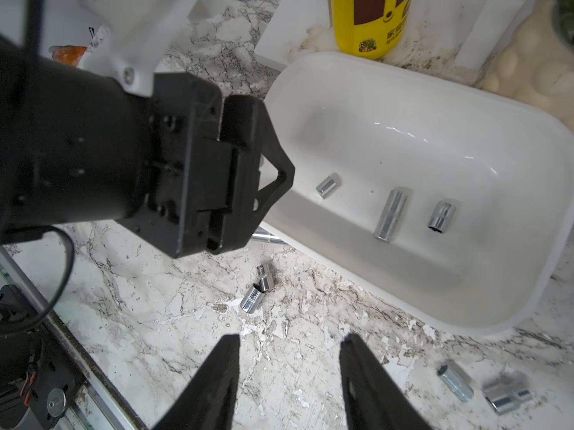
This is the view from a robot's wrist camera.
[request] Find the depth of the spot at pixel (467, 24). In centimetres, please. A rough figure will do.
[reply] 25cm.
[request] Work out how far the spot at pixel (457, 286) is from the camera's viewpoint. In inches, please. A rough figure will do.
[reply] 9in.
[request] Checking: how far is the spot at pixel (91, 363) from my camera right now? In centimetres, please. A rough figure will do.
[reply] 31cm.
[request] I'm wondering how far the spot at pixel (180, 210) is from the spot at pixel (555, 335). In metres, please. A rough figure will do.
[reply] 0.30m.
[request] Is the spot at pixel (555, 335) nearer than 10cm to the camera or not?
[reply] No.
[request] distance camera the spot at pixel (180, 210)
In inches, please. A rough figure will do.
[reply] 4in.
